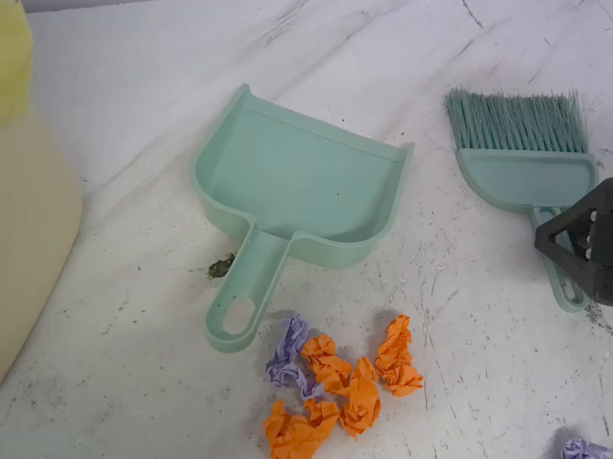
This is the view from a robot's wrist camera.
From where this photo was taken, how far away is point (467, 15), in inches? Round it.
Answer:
17 inches
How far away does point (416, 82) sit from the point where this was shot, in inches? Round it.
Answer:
15 inches
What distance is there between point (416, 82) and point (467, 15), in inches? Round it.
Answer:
5 inches
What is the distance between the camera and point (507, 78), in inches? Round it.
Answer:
15 inches
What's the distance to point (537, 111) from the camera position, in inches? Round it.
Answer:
14 inches
